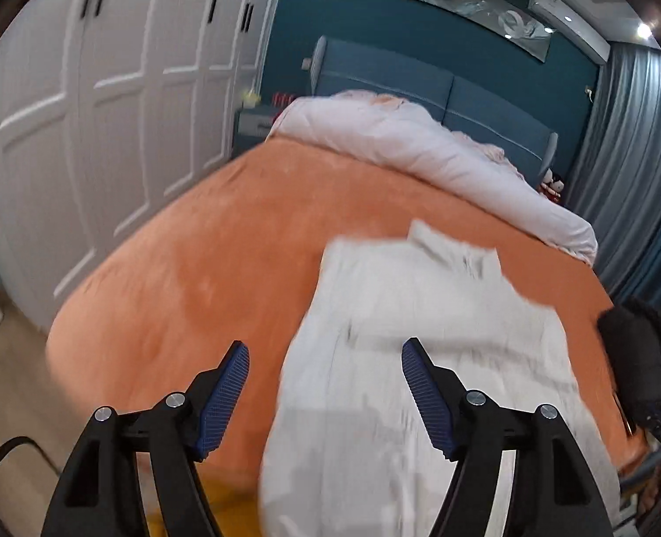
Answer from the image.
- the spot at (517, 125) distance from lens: 1.5 m.
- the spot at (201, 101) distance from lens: 1.2 m.
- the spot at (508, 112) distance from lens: 1.4 m.
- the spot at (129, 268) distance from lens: 0.4 m.
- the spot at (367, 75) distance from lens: 1.5 m.
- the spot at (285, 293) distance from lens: 0.4 m.
